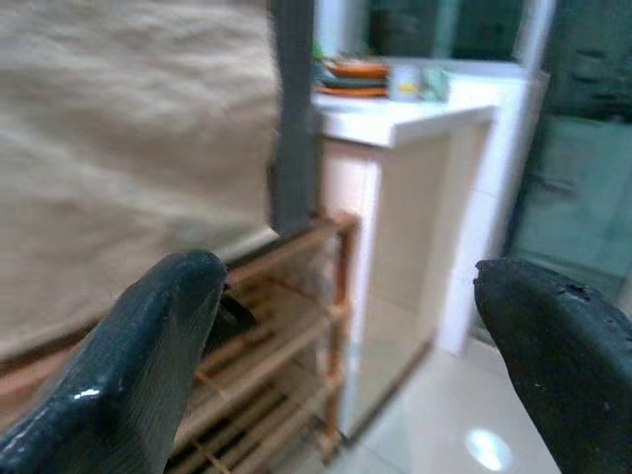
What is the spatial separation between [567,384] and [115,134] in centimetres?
35.9

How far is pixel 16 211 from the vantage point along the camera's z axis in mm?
302

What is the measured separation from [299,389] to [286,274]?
23.4 cm

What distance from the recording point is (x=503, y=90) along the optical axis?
2.992 feet

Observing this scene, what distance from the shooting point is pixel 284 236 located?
0.555m

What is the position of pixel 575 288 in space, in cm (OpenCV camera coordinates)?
(4.8, 1.0, 7.3)

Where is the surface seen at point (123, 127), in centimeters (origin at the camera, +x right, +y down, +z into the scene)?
(-16.2, -8.9, 34.0)

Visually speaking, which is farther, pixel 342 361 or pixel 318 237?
pixel 342 361

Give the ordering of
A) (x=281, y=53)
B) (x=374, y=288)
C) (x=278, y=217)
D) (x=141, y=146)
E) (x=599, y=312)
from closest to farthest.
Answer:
(x=599, y=312) < (x=141, y=146) < (x=281, y=53) < (x=278, y=217) < (x=374, y=288)

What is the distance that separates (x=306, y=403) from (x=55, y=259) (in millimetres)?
594

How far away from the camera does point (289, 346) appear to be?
680mm

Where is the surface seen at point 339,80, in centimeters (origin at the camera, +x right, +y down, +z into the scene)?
(6.1, -35.6, 93.2)

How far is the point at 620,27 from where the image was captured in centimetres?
86.9

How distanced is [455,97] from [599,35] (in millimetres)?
330

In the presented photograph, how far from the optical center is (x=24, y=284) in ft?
1.058

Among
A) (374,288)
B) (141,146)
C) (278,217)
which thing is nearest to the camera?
(141,146)

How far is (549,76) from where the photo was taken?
0.961 meters

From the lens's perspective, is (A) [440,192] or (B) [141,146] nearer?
(B) [141,146]

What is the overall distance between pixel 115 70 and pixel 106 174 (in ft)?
0.281

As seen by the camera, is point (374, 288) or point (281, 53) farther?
point (374, 288)

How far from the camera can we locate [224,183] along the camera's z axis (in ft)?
1.453

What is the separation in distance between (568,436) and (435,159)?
2.562ft

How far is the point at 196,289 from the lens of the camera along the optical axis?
8.5cm
